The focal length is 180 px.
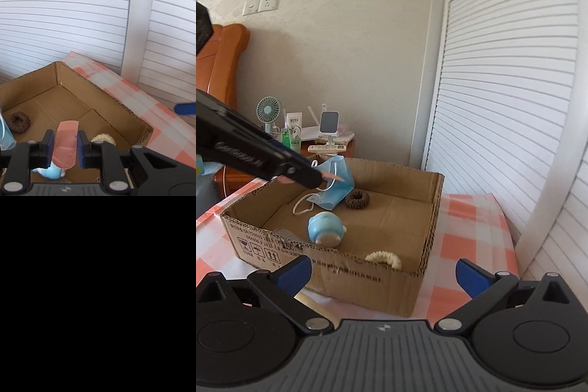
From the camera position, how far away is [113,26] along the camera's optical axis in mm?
449

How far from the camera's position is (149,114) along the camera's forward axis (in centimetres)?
37.0

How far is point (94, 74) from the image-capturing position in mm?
461

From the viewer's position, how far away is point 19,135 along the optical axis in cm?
29.0

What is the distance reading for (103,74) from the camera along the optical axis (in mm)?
467

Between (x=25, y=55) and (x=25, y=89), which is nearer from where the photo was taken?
(x=25, y=89)

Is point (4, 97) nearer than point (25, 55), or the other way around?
point (4, 97)

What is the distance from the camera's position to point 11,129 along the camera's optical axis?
0.951ft

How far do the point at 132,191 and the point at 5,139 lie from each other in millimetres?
262

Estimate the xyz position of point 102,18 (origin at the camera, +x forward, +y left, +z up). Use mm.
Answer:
(444, -19, 210)

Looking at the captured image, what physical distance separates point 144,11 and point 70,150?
0.344 m

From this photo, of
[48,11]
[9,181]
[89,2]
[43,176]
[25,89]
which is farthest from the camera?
[48,11]

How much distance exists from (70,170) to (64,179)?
19 millimetres

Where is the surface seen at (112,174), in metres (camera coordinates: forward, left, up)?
(0.069, -0.007, -0.031)

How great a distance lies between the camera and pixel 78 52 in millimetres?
547

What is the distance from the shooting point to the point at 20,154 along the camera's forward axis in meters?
0.080

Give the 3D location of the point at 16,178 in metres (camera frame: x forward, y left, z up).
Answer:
(0.057, 0.029, -0.031)

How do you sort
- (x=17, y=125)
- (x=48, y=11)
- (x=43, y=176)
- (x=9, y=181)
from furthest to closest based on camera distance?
(x=48, y=11) > (x=17, y=125) > (x=43, y=176) > (x=9, y=181)

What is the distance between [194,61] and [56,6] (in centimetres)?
40.8

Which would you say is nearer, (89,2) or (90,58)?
(89,2)

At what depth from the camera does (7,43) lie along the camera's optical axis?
2.171 ft

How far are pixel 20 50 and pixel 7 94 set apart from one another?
1.352 feet

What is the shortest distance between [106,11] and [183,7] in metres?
0.202
